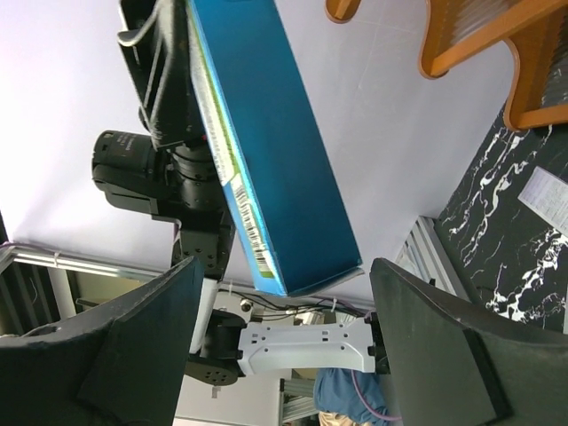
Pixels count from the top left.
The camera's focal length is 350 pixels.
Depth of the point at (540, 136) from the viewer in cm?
about 45.1 centimeters

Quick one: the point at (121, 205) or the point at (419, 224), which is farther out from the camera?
the point at (419, 224)

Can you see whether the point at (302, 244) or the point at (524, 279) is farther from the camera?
the point at (524, 279)

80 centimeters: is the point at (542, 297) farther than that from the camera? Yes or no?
no

